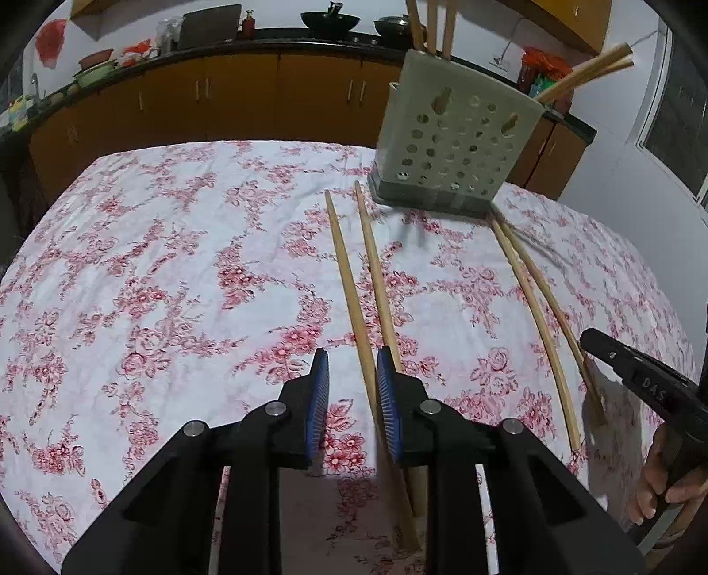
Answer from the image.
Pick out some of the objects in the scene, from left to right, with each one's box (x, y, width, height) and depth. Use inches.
1. wooden chopstick: [354, 180, 73, 337]; 4.2 in
2. grey plastic utensil holder: [368, 50, 176, 167]; 7.6 in

